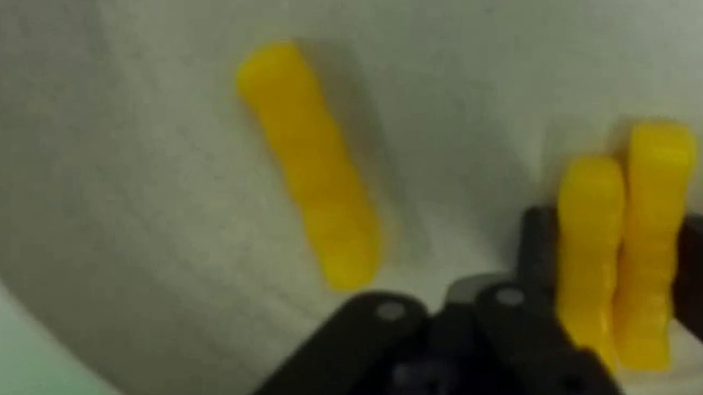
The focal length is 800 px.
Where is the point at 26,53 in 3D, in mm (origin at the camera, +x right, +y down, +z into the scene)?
(-64, -29, 170)

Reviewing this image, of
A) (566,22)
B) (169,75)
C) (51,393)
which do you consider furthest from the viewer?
(51,393)

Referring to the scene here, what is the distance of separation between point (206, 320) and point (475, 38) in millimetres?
86

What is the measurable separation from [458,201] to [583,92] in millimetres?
36

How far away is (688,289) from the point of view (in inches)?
6.13

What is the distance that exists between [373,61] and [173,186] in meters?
0.054

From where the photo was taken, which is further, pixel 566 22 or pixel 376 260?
pixel 376 260

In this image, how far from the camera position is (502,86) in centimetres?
15.7

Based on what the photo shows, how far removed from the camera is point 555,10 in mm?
148

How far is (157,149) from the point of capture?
179 millimetres

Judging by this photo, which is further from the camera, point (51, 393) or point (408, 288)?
point (51, 393)

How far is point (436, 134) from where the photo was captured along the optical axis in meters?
0.164

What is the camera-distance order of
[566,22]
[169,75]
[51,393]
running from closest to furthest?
[566,22]
[169,75]
[51,393]

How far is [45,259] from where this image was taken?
17.3cm

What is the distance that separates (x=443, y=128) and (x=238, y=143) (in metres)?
0.045

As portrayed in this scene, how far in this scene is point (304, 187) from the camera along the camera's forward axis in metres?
0.166

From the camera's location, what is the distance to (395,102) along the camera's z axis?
0.163 meters

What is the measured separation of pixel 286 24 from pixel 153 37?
0.093 ft

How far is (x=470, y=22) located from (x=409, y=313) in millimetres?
61

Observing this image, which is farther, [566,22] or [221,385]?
[221,385]

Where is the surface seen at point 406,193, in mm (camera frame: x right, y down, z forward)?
(12, -1, 171)

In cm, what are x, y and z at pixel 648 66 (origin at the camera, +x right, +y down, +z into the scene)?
(5.8, -2.5, 14.8)

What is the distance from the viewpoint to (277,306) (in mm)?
187
